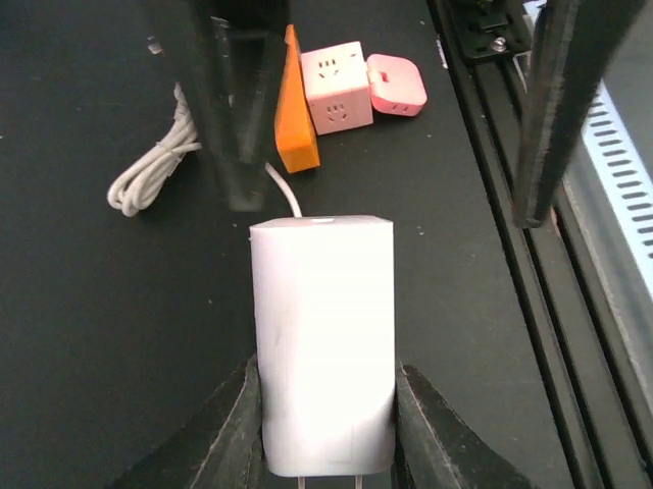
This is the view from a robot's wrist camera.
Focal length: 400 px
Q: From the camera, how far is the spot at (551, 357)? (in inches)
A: ~11.9 inches
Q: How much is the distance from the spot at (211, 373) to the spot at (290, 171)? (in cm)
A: ~19.8 centimetres
